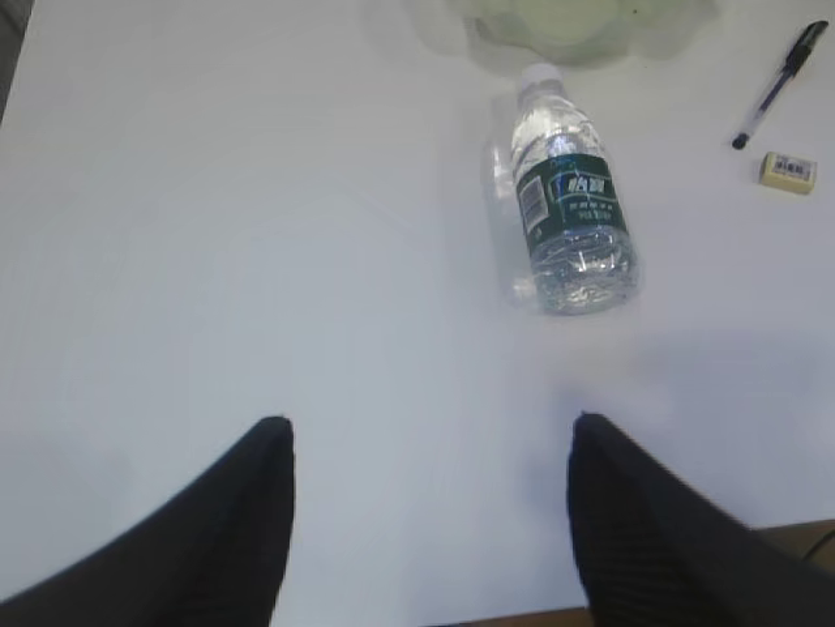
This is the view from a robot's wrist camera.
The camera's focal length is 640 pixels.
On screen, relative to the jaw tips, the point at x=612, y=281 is higher.
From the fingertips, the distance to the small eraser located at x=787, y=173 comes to 411 mm.
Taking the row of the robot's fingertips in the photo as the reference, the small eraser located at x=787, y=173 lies above it.
